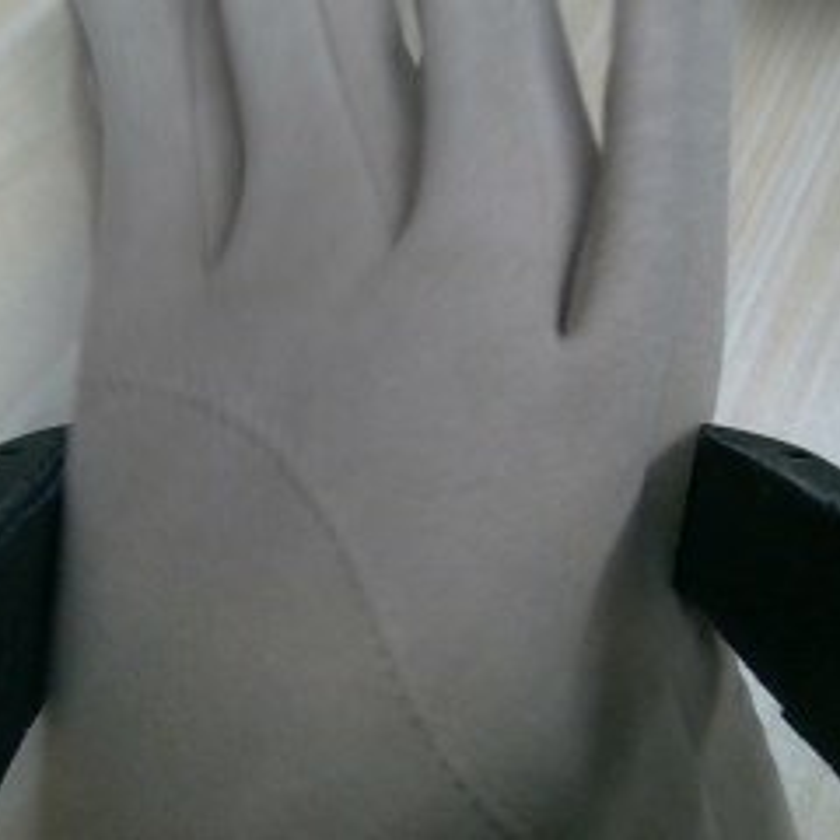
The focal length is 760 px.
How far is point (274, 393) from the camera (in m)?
0.095
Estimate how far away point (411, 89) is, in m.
0.117
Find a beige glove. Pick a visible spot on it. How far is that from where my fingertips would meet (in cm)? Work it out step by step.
Where the fingertips would meet: at (391, 463), depth ≈ 11.2 cm
Beige glove: at (386, 652), depth ≈ 8.3 cm
Forward = object depth - fingertip depth = 8.3 - 11.2 = -2.9 cm
Right of the fingertips ≈ -0.3 cm
Down from the fingertips ≈ 1.9 cm
Total distance = sqrt(forward^2 + right^2 + down^2) = sqrt((-2.9)^2 + (-0.3)^2 + 1.9^2) = 3.5 cm
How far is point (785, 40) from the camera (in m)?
0.153
